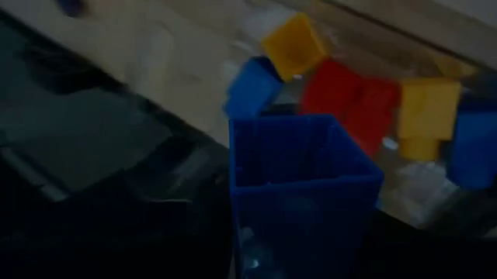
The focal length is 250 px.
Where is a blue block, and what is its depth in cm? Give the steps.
Location: (316, 198)
Endpoints: (231, 196), (377, 196)
Size in the image = 377 - 231 = 146 px
True size ≈ 3.5 cm
Depth = focal length × true size / size in the image = 250 × 3.5 / 146 = 6.0 cm
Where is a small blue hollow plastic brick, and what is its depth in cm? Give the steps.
Location: (471, 167)
Endpoints: (472, 101), (472, 188)
Size in the image = 188 - 101 = 87 px
True size ≈ 6.2 cm
Depth = focal length × true size / size in the image = 250 × 6.2 / 87 = 17.8 cm
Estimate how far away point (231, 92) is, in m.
0.219
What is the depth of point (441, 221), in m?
0.224
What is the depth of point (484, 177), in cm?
17.3
